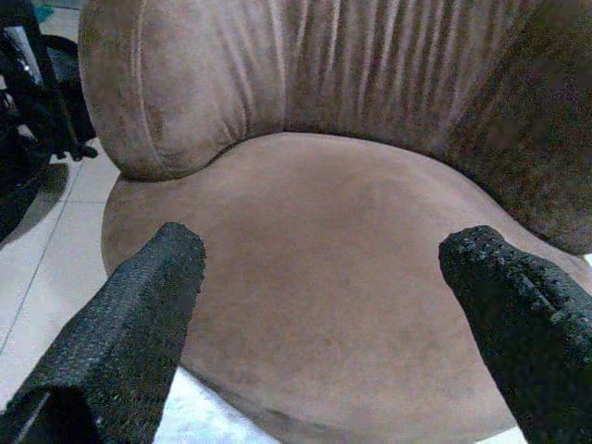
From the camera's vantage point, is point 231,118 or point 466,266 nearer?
point 466,266

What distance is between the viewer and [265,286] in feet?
1.49

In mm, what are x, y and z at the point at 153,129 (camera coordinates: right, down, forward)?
(-194, -121, 517)

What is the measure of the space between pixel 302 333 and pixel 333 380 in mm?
60

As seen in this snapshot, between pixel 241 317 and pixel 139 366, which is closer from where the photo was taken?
pixel 139 366

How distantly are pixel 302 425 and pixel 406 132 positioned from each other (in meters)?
0.54

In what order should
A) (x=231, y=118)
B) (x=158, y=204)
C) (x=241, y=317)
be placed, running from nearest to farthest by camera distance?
(x=241, y=317) → (x=158, y=204) → (x=231, y=118)

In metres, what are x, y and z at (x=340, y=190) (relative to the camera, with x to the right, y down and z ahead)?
(0.072, -0.044, 0.591)

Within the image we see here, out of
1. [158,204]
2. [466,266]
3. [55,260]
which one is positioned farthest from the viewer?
[55,260]

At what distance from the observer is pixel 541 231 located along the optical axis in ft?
2.05

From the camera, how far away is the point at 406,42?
643mm

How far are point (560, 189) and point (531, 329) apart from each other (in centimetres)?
63.6

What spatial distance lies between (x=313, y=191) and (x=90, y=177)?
32.25 inches

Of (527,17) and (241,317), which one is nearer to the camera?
(241,317)

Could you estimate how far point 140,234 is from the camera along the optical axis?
51.0cm

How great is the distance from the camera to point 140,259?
8.0 cm

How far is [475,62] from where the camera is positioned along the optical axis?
64.0cm

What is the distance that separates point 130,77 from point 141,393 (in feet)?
1.61

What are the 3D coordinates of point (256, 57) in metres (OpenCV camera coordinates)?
(-0.062, -0.260, 0.611)

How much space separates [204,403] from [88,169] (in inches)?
37.49

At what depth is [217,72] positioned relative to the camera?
565mm

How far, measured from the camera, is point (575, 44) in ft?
1.84

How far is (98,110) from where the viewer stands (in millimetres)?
492
